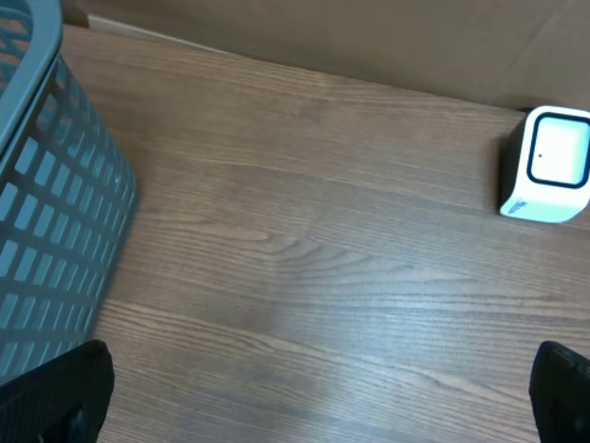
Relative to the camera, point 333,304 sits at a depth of 486 mm.
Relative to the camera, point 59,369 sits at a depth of 80 mm.
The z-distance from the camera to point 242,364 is 470 mm.
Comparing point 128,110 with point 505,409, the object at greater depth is point 128,110.
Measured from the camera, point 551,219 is 491 mm away.
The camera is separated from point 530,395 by 85 mm.
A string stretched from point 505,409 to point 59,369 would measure 497 mm.
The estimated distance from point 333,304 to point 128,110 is 397 mm.
